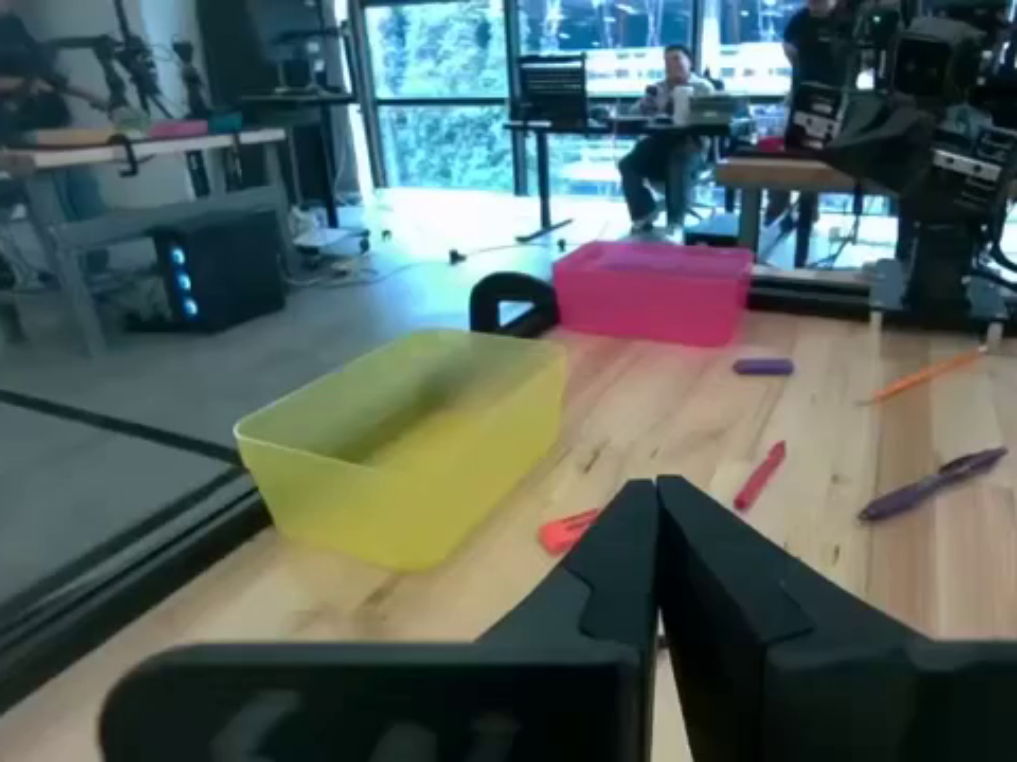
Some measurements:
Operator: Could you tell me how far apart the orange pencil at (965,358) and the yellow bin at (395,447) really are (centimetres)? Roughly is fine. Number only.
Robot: 49
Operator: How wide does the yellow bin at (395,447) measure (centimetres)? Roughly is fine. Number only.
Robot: 19
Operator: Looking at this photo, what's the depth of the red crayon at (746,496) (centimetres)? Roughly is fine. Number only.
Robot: 42
